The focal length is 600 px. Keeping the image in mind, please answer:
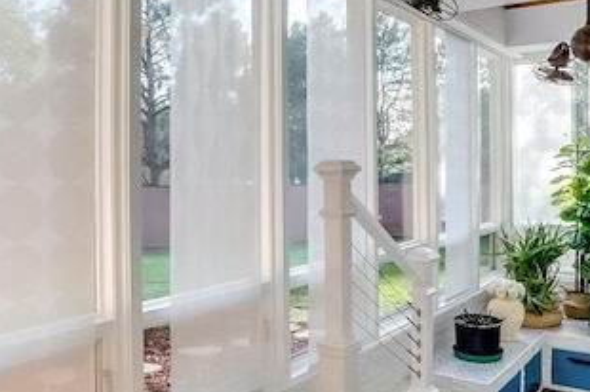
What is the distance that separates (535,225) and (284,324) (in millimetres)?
3742

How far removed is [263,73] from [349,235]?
0.92m

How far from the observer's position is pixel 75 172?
2084 mm

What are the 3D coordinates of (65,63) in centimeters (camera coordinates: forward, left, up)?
(203, 77, 45)

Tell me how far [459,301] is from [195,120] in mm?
3021

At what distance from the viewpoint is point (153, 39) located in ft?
7.75

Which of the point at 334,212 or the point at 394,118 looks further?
the point at 394,118

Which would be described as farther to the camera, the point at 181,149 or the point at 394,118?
the point at 394,118

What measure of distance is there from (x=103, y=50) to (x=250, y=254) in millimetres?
1114

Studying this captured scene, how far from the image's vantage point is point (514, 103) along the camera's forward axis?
5993 mm

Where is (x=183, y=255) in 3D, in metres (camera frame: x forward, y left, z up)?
(2.49, 0.45, -0.24)

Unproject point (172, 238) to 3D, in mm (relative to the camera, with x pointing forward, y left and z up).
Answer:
(2451, 493, -170)

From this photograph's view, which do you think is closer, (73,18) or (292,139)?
(73,18)

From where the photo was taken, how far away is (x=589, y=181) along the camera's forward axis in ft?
16.2

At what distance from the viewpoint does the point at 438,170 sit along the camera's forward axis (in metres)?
4.38

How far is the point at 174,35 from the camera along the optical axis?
7.93 ft

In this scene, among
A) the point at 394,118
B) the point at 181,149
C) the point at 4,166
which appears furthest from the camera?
the point at 394,118

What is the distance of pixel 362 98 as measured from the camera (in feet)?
11.6

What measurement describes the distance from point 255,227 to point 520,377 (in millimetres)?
2516

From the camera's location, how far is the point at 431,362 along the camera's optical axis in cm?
312

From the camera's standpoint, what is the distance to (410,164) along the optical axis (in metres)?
4.15

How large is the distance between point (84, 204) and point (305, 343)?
152 centimetres

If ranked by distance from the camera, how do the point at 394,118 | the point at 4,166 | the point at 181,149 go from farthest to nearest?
the point at 394,118 → the point at 181,149 → the point at 4,166
